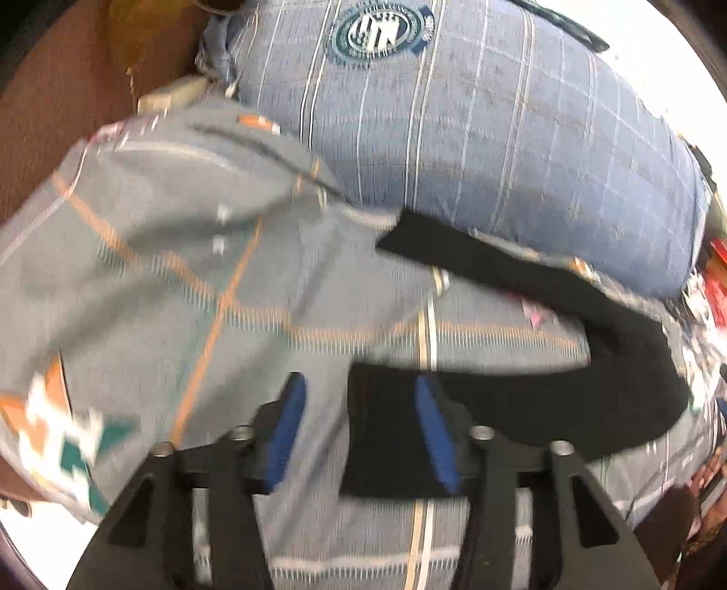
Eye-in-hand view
From the camera's viewpoint, is point (526,236) closer in than point (545,186)? Answer yes or no.

No.

Tell me how far into the scene point (390,237) sits, measured from the camera.

34.8 centimetres.

So how far is point (306,409) from point (449,528)?

15.5 centimetres.

For this image, is point (368,87) less than 70 centimetres away from the camera? Answer yes or no.

Yes.

